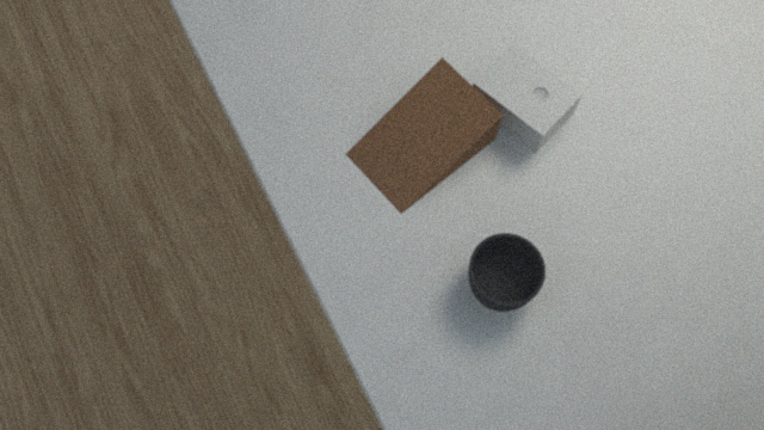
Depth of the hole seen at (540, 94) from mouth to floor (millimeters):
4 millimeters
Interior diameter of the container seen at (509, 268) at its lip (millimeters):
79 millimeters
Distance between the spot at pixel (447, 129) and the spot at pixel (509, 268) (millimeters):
186 millimeters
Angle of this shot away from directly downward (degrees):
22°
